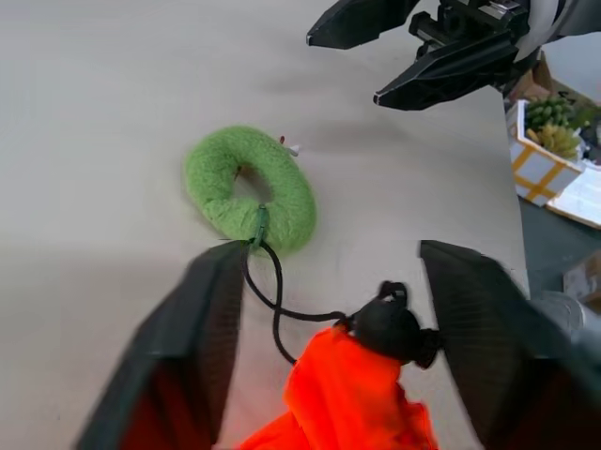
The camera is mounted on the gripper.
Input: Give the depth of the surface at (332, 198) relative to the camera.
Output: around 205 mm
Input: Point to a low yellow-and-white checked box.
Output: (539, 163)
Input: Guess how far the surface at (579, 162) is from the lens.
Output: around 1211 mm
